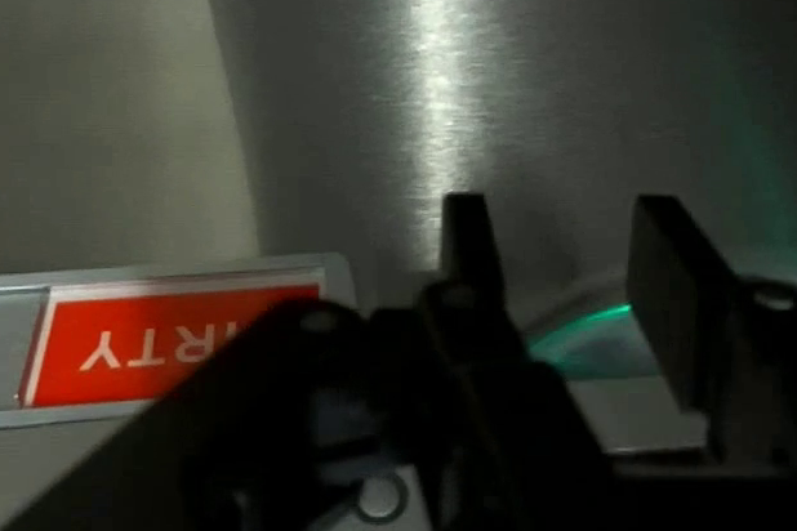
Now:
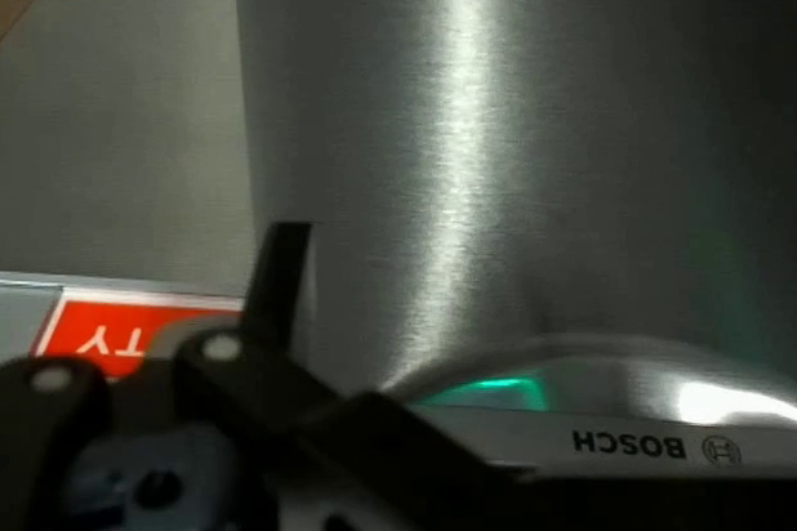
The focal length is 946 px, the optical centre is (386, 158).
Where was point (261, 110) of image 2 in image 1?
[247, 25]
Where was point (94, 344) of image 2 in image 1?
[100, 357]
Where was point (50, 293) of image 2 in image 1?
[35, 297]
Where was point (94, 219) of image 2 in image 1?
[72, 191]
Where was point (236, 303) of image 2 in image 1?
[264, 277]
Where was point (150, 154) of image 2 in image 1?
[125, 98]
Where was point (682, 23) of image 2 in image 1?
out of view
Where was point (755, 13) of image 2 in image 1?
out of view
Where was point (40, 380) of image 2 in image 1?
on the gripper
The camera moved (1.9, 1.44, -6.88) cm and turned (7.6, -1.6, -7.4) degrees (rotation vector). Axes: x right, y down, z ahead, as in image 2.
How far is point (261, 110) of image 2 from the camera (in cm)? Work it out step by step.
Same point in image 1: (247, 25)
Lens distortion: small
Without the rotation = (247, 25) rotated by (-7.6, 1.6, 7.4) degrees = (285, 136)
Parallax in y = 136 - 110 = 26 px
Pixels from centre = 136 - 158 = -22 px
Depth = (focal length * move down - pixels from centre * move ahead) / parallax = (946 * 1.44 - (-22) * (-6.88)) / 26 = (1362.24 - 151.36) / 26 = 1210.88 / 26 = 46.6 cm
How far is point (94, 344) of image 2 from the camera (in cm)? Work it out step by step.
Same point in image 1: (100, 357)
Lens distortion: small
Without the rotation = (100, 357) rotated by (-7.6, 1.6, 7.4) degrees = (87, 451)
Parallax in y = 451 - 344 = 107 px
Pixels from centre = 451 - 158 = 293 px
Depth = (focal length * move down - pixels from centre * move ahead) / parallax = (946 * 1.44 - 293 * (-6.88)) / 107 = (1362.24 - (-2015.84)) / 107 = 3378.08 / 107 = 31.6 cm
